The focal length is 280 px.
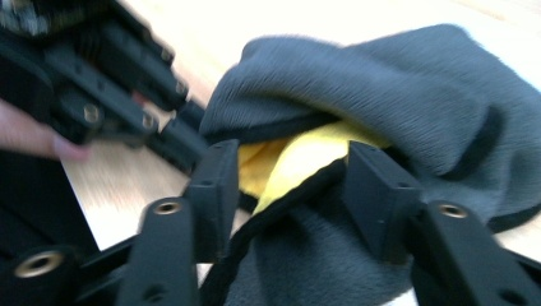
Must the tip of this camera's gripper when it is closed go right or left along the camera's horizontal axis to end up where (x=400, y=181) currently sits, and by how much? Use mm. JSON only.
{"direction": "right", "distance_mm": 26}

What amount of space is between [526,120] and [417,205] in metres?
0.11

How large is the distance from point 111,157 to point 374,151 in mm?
162

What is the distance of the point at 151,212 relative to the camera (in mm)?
68

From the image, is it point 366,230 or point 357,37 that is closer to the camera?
point 366,230

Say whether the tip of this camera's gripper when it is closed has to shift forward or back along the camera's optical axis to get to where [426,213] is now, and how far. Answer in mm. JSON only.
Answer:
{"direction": "back", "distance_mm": 46}

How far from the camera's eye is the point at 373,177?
81mm

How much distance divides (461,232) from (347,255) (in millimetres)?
55

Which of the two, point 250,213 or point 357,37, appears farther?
point 357,37

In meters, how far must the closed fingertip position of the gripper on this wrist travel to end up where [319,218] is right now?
0.03

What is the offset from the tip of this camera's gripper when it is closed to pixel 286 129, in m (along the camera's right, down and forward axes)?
(0.000, -0.019, 0.033)

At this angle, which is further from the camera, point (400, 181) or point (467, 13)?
point (467, 13)

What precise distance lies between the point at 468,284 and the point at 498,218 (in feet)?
0.45

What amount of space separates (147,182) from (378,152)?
5.37 inches

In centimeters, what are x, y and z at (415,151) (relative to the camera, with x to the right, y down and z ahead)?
(6.8, -0.1, 13.0)

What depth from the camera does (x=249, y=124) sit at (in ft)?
0.47

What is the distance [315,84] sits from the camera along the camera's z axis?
129 millimetres

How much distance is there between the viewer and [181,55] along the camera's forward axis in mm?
245

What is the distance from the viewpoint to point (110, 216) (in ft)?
0.51

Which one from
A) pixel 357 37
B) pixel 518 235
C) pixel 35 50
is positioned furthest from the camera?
pixel 357 37

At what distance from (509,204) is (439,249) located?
126 millimetres

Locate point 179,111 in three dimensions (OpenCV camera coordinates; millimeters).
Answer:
(-46, -21, 142)

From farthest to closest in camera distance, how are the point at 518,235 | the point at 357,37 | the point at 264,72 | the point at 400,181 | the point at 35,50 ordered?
1. the point at 357,37
2. the point at 518,235
3. the point at 264,72
4. the point at 35,50
5. the point at 400,181

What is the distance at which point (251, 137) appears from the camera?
0.15m

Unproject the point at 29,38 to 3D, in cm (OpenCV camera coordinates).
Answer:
(-8.3, -3.9, 9.5)

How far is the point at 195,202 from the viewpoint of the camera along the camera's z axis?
0.07m

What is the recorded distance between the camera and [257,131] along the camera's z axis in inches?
5.71
